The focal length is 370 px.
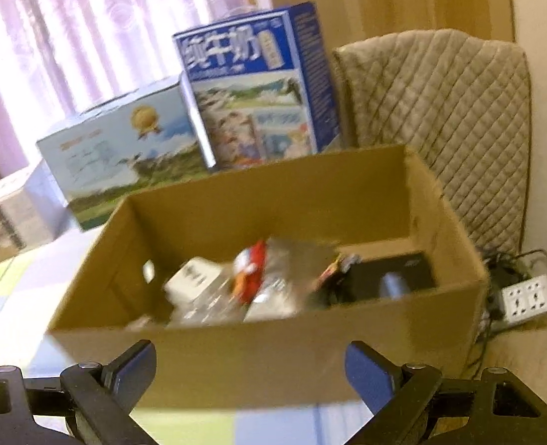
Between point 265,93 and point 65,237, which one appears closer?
point 265,93

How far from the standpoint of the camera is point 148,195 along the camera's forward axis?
418mm

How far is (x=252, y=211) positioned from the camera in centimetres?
42.8

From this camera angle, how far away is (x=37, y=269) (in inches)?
22.83

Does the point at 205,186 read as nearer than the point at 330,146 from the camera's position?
Yes

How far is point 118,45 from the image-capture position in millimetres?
1301

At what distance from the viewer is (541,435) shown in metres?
0.05

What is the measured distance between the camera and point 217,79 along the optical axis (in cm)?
56.9

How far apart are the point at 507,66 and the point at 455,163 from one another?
235 millimetres

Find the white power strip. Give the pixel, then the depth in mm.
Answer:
(525, 299), 590 mm

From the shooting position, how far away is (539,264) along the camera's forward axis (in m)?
0.69

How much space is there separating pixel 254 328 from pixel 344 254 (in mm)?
238

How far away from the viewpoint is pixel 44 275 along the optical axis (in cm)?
55.5

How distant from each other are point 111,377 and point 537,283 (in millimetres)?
749

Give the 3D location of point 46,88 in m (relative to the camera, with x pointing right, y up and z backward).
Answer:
(-0.963, 0.605, -1.327)

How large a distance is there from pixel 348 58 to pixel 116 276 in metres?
0.49

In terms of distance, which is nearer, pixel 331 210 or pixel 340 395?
pixel 340 395

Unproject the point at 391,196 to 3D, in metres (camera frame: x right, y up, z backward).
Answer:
(0.133, 0.031, -0.408)
